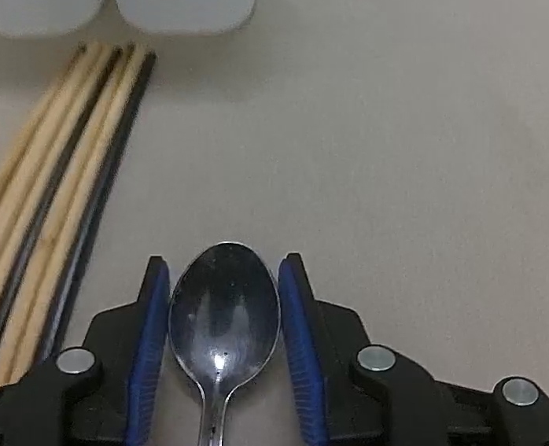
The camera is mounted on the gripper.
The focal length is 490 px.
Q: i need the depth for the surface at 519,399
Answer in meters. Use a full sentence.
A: The camera sees the surface at 519,399 at a depth of 0.072 m.
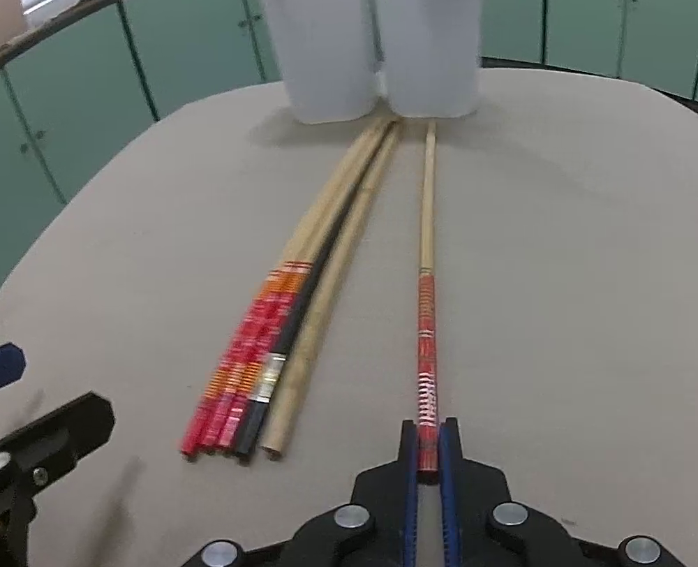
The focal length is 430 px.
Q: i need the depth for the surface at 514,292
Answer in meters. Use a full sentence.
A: The camera sees the surface at 514,292 at a depth of 0.155 m.
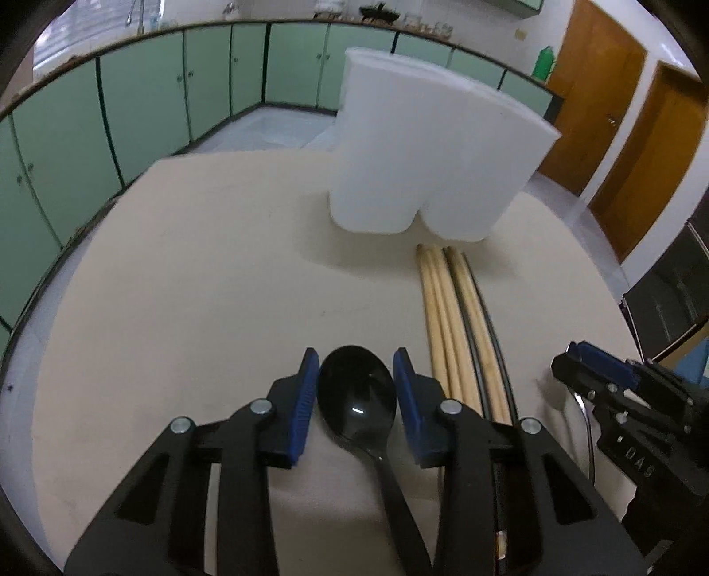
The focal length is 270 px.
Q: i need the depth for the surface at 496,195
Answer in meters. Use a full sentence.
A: The camera sees the surface at 496,195 at a depth of 0.174 m.
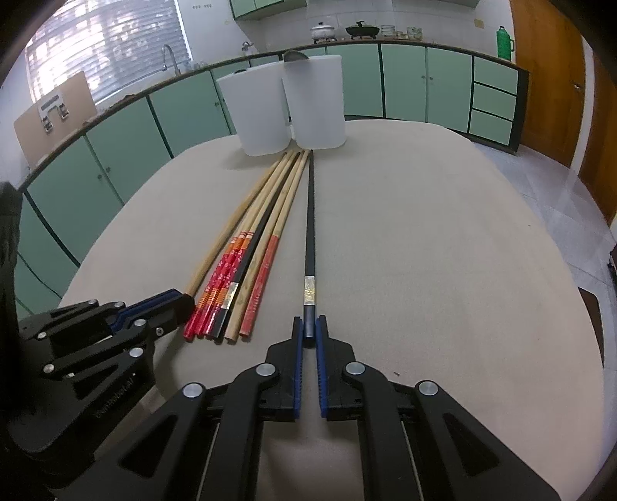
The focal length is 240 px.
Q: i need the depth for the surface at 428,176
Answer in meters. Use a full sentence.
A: The camera sees the surface at 428,176 at a depth of 0.204 m.
